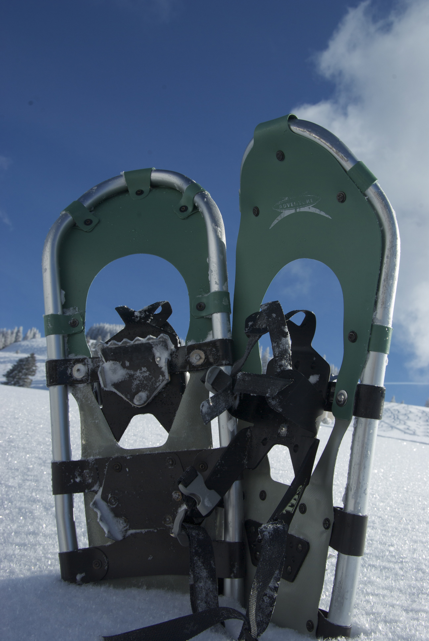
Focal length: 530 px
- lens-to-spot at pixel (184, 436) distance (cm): 64
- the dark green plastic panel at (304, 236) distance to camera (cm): 62
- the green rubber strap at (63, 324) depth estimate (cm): 70
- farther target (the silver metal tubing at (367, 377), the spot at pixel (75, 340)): spot at pixel (75, 340)
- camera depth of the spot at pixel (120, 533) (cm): 62
